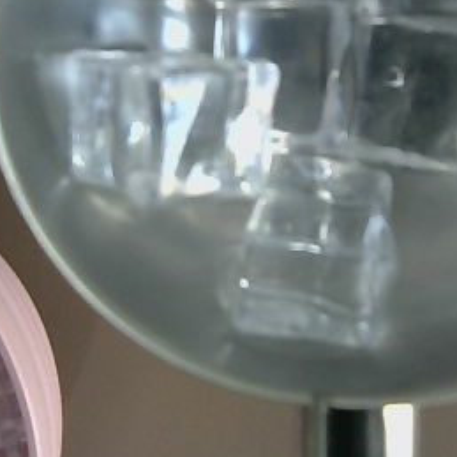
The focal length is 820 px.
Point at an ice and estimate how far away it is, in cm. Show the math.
Pixel: (314, 267)
Edge pixels: (242, 242), (395, 259)
Span in the image = sqrt((395 - 242)^2 + (259 - 242)^2) = 154 px
Real span ≈ 1.8 cm
Distance = focal length * real span / span in the image = 820 * 1.8 / 154 = 9.6 cm
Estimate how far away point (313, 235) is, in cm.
9.7
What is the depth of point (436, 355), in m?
0.09
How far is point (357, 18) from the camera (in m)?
0.11
